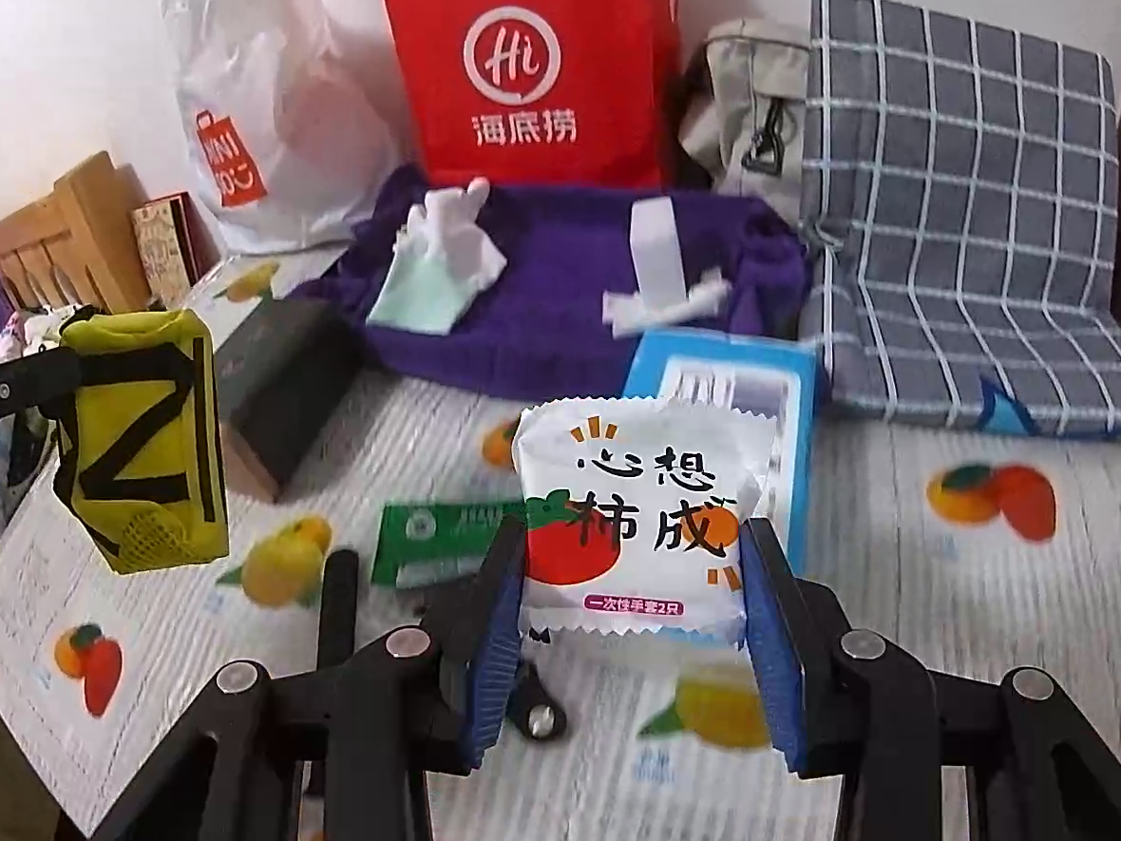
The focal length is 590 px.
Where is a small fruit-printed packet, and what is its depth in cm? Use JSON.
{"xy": [642, 493], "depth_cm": 11.9}
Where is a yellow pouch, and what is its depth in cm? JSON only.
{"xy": [141, 459], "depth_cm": 16.4}
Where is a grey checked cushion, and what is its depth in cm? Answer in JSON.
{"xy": [959, 146], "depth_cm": 34.2}
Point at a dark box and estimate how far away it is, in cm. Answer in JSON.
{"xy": [289, 365], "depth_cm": 30.6}
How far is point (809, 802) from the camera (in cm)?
18.0
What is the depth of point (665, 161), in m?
0.474
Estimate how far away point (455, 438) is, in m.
0.333
